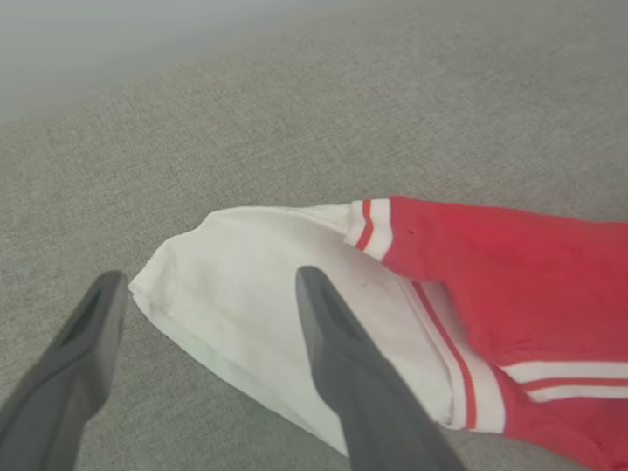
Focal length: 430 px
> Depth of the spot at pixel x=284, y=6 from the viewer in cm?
45.5
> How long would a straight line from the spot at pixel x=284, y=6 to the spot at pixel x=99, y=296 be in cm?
45.0
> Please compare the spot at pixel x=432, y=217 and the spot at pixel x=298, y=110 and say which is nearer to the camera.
spot at pixel x=432, y=217
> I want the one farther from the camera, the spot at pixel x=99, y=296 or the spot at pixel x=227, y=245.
spot at pixel x=227, y=245
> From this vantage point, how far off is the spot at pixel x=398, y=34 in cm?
31.4
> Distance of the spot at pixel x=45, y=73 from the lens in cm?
37.0
